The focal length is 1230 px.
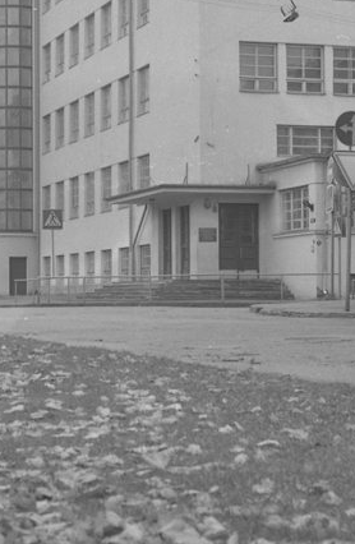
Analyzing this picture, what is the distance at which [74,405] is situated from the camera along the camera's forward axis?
793cm

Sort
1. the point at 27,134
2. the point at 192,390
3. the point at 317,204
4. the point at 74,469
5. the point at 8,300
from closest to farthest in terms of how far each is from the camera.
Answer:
1. the point at 74,469
2. the point at 192,390
3. the point at 317,204
4. the point at 8,300
5. the point at 27,134

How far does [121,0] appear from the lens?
5238cm

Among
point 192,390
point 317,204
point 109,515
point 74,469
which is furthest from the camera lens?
point 317,204

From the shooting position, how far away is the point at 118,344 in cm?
1509

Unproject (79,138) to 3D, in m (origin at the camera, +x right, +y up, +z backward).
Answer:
(-4.62, 6.30, -58.02)

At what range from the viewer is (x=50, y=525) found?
14.0ft

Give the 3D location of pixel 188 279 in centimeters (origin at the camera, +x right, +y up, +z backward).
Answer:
(38, -24, -4349)

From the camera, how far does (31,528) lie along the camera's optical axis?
13.9 feet

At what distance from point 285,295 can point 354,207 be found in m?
4.74

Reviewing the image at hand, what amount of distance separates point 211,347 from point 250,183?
3126 cm

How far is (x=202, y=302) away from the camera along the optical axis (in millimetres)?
38684

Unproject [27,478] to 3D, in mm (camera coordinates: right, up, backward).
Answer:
(-632, -866, -5246)

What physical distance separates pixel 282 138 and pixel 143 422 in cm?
4057

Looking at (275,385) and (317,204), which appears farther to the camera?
(317,204)

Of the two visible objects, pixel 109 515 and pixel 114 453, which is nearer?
pixel 109 515

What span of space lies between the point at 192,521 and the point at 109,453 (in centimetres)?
159

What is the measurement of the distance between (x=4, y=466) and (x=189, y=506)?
4.10ft

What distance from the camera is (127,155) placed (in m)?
51.2

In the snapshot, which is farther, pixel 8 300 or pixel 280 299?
pixel 8 300

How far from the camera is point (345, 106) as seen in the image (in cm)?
4765

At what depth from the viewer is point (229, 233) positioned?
4511cm

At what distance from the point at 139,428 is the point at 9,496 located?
6.59 feet
